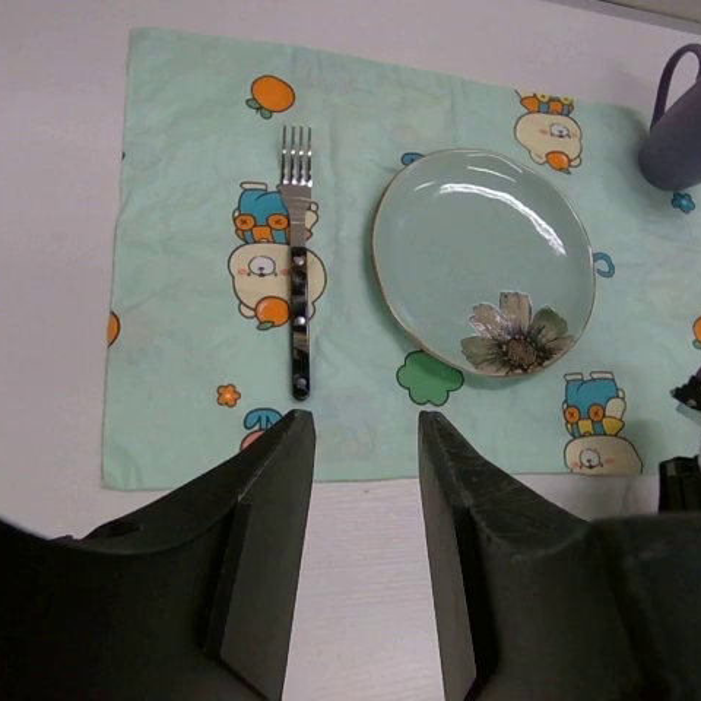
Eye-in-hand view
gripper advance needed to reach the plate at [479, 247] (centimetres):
29.2
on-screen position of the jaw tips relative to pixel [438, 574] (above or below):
above
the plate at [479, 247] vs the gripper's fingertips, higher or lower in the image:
higher
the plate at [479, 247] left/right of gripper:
right
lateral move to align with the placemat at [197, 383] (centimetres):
12.3 to the left
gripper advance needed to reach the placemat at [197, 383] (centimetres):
15.3
